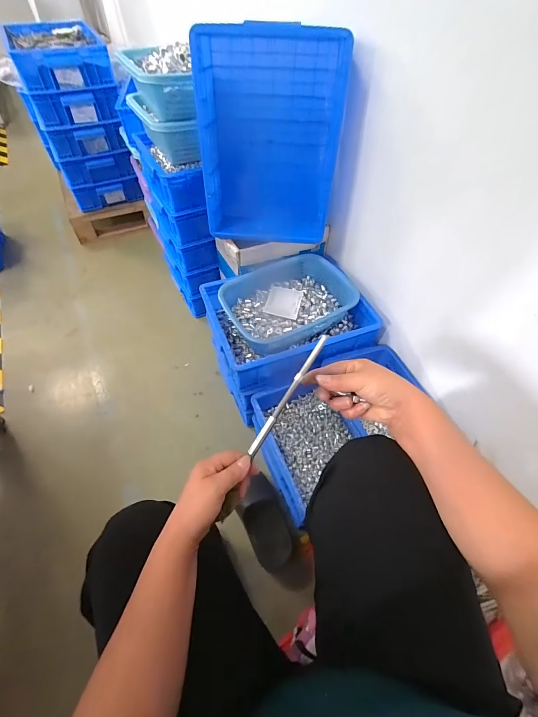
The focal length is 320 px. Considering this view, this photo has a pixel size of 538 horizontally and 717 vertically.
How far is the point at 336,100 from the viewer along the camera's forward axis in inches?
28.98

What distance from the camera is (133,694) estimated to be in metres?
0.28

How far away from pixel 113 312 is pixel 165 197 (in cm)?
56.5

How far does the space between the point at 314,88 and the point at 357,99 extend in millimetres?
106

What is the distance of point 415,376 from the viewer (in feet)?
2.73

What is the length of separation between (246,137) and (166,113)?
196 mm

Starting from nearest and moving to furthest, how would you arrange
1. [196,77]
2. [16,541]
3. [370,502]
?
1. [370,502]
2. [196,77]
3. [16,541]

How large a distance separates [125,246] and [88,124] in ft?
1.47

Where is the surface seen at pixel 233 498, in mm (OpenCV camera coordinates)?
(-45, 180, 413)

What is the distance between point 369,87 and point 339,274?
0.40 meters

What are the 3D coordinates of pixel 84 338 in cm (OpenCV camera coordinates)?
(-69.5, -7.5, 120.8)

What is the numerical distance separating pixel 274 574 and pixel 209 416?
454 millimetres

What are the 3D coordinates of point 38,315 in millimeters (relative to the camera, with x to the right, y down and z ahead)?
(-844, -156, 1177)

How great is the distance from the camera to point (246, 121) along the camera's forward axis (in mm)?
768

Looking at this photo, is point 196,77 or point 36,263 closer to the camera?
point 196,77

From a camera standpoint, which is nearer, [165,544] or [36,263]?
[165,544]

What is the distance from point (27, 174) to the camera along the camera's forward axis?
5.876ft

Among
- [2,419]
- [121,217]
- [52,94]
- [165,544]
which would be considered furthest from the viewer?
[121,217]

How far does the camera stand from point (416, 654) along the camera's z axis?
329mm

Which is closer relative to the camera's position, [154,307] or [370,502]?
[370,502]

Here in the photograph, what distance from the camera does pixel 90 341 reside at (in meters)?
1.21

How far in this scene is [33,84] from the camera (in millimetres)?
1063

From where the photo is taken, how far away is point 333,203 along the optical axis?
90.4 cm
